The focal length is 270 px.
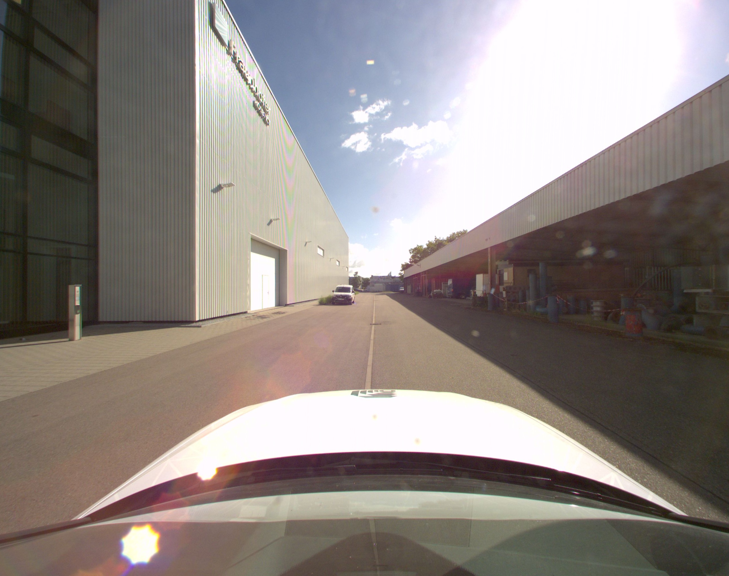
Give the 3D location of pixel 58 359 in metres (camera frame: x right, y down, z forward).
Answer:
(-6.31, 1.47, 5.54)

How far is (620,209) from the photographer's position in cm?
1389

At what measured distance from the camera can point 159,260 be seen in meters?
10.6

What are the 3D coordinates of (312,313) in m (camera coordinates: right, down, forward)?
(-3.34, 1.58, 15.97)

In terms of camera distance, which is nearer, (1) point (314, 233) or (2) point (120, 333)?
(2) point (120, 333)

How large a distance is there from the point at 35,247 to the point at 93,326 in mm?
4238

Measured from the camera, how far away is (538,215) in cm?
1226

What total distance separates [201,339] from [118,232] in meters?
6.78

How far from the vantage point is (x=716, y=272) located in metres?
6.73

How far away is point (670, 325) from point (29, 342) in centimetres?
1751

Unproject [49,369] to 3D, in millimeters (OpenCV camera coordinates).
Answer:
(-5701, 1457, 4862)

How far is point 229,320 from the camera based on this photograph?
39.3ft

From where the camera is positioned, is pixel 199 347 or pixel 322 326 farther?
pixel 322 326

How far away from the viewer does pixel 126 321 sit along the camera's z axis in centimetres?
1062

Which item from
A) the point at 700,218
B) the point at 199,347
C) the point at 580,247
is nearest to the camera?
the point at 199,347

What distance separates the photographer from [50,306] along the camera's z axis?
10662 millimetres

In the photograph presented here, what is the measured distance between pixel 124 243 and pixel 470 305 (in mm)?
19331

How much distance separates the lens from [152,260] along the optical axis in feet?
34.7

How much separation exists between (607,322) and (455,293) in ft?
70.9

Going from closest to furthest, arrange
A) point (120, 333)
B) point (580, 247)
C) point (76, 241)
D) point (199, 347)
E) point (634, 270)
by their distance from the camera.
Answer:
1. point (199, 347)
2. point (120, 333)
3. point (76, 241)
4. point (634, 270)
5. point (580, 247)

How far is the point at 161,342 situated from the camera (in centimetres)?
730

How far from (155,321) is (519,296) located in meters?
17.8
